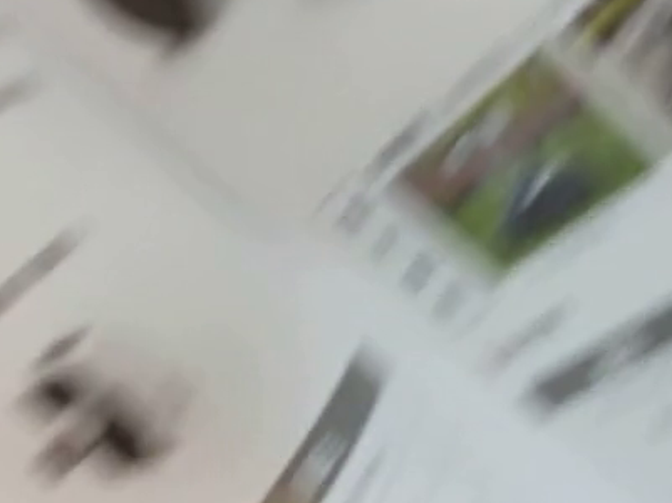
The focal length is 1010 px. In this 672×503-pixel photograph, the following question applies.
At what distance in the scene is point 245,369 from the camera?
0.222m

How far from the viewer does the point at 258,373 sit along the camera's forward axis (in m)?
0.224

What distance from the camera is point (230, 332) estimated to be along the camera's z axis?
0.224 m

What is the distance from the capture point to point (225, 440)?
21.4 cm
